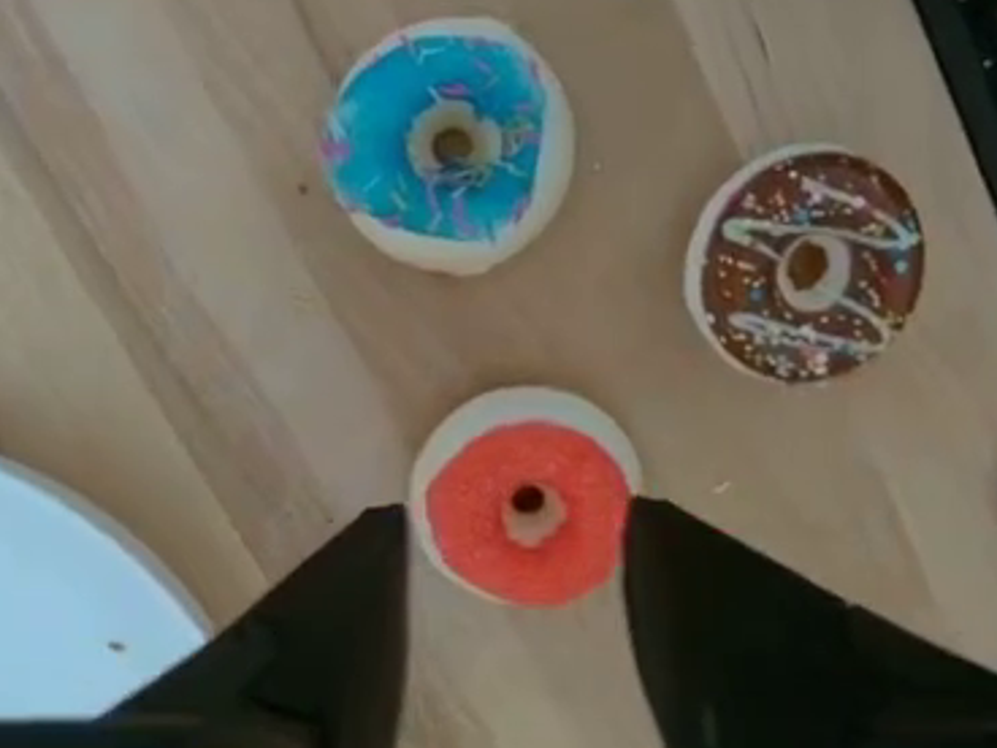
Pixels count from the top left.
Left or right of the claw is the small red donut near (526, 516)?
Right

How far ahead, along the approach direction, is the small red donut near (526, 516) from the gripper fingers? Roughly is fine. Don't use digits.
Sixty-seven millimetres

